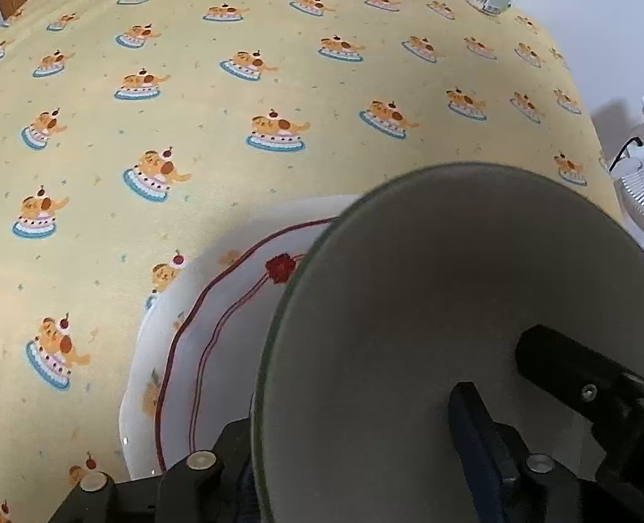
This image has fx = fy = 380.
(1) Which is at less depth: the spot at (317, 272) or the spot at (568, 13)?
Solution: The spot at (317, 272)
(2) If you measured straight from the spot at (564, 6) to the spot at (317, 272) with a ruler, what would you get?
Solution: Around 0.639 m
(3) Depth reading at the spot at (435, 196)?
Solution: Around 0.087 m
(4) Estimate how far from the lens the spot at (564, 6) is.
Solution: Around 0.402 m
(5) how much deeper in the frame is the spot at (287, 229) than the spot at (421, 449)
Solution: Around 0.054 m
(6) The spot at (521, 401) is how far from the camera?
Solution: Around 0.111 m
